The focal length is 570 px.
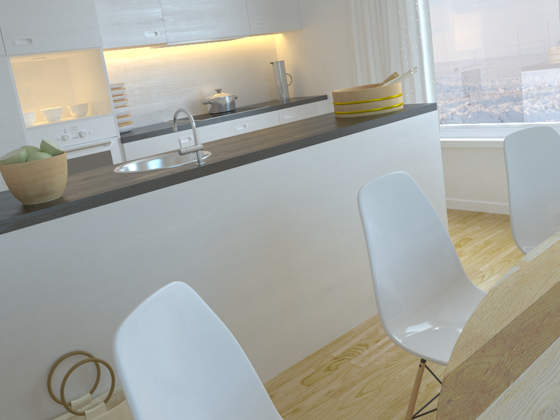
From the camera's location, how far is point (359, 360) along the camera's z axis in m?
2.47

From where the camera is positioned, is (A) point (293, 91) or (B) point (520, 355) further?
(A) point (293, 91)

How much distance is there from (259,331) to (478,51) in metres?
2.72

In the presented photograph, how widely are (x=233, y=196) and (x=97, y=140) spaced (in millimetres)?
1851

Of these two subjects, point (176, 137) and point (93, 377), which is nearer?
point (93, 377)

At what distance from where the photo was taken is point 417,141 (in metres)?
2.97

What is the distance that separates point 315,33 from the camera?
16.2ft

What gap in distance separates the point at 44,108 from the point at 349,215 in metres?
2.51

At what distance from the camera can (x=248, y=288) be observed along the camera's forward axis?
2.31 meters

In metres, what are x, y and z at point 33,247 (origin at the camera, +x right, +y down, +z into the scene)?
(-0.74, 0.11, 1.74)

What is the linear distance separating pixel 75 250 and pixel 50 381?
403 mm

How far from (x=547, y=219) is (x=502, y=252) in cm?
127

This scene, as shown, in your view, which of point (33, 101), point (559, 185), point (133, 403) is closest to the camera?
point (133, 403)

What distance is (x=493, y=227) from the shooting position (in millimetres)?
3843

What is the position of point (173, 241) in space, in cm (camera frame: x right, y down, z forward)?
(-38, 11, 206)

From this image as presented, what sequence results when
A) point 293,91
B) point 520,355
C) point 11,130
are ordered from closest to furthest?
point 520,355 < point 11,130 < point 293,91

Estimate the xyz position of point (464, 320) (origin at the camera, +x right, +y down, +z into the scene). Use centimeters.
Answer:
(55, 33, 172)

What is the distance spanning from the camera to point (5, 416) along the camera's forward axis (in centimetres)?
174

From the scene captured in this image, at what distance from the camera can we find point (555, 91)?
366 cm

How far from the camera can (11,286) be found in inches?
67.3

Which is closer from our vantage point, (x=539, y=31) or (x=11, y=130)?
(x=11, y=130)

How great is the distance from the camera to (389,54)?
4.30 m

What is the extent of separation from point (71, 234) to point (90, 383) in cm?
50
